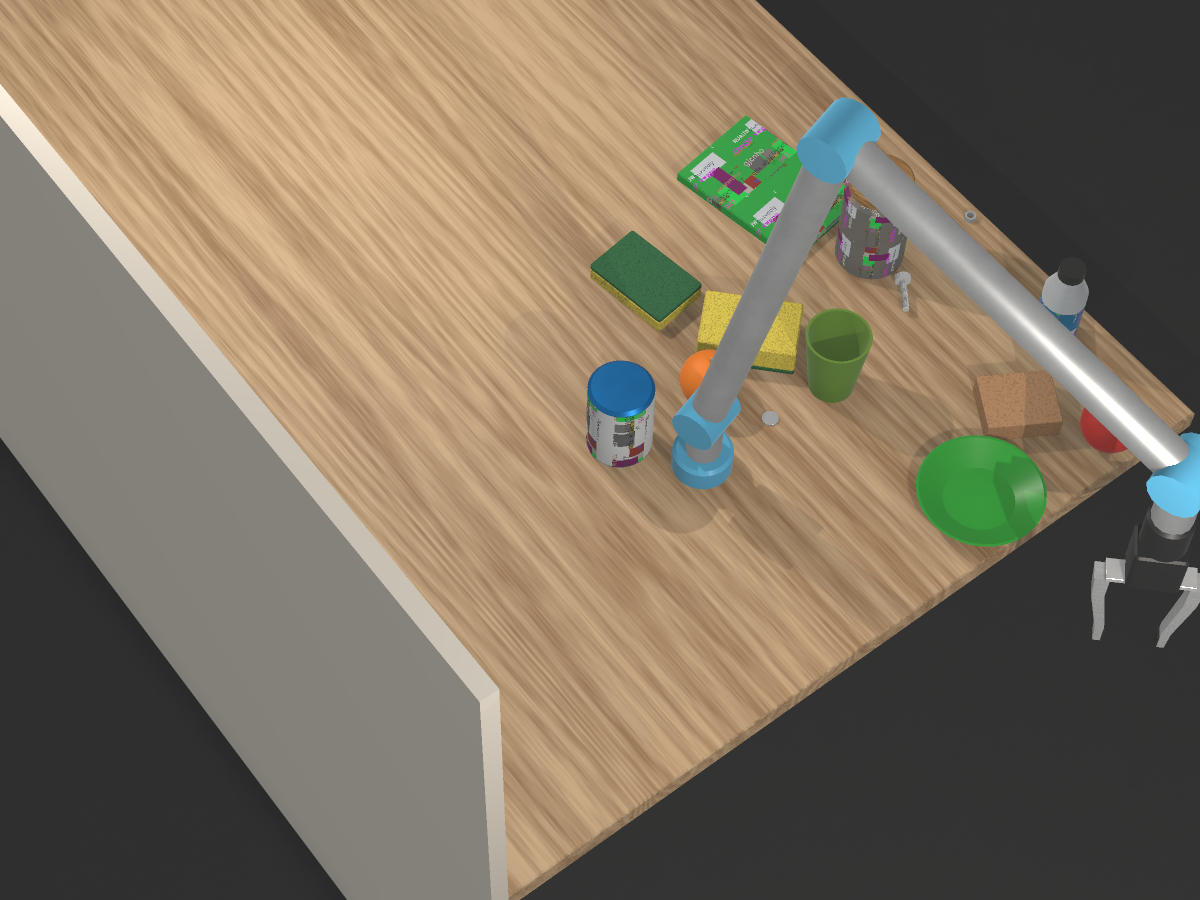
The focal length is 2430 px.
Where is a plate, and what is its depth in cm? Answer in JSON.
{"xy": [981, 490], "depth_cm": 268.4}
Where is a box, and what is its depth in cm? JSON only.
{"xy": [1018, 405], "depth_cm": 271.6}
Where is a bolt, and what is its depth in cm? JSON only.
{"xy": [903, 283], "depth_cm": 282.4}
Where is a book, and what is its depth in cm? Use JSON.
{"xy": [750, 178], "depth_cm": 290.5}
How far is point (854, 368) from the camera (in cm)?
268.3
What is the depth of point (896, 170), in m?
2.12
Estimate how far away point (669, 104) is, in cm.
298.1
